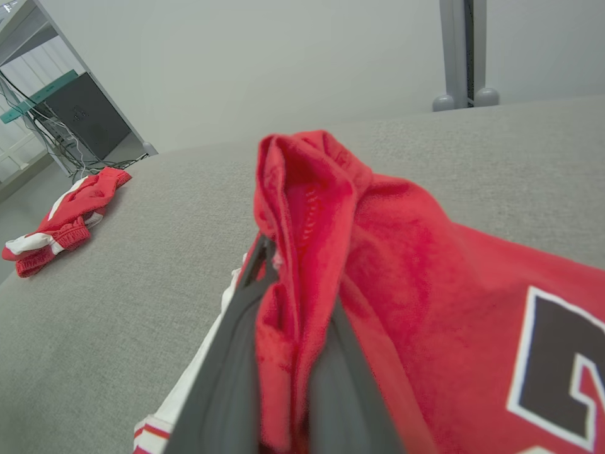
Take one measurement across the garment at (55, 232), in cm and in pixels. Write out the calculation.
Physical size ≈ 22.2 cm
Edge pixels: (15, 267), (126, 172)
Size in the image = √((126 − 15)² + (267 − 172)²) = 146 px
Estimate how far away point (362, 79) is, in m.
0.614
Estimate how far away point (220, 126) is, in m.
0.887
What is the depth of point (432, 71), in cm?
55.1
